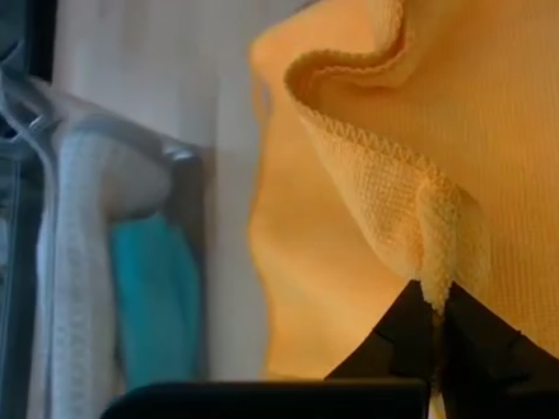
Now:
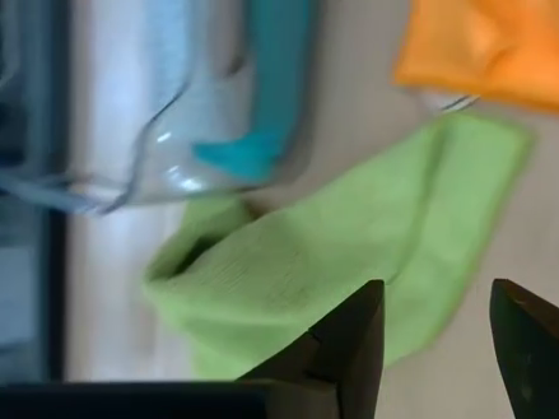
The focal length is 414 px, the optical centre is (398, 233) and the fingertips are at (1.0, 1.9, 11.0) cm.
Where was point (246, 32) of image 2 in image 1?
[116, 354]
